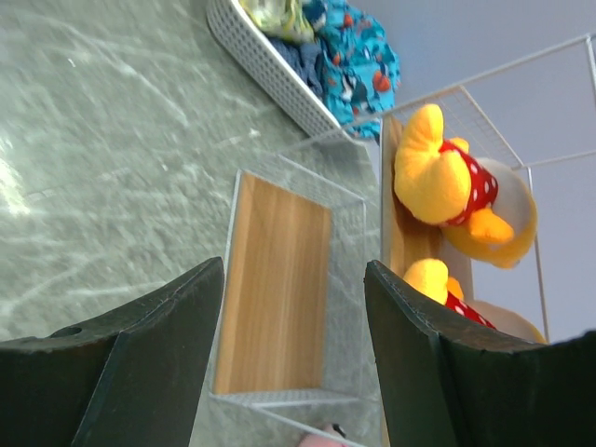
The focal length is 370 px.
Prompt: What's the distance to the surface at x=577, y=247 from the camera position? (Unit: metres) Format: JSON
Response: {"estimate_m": 0.613}

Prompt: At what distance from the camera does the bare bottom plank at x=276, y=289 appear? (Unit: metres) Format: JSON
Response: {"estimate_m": 0.524}

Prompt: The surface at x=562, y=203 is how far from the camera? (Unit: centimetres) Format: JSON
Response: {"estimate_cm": 60.4}

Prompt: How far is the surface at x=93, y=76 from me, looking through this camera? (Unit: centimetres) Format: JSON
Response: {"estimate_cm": 40.2}

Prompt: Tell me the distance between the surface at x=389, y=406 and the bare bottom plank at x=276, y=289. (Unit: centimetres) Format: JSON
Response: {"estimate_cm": 42.9}

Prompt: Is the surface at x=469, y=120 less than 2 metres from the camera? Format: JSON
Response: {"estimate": true}

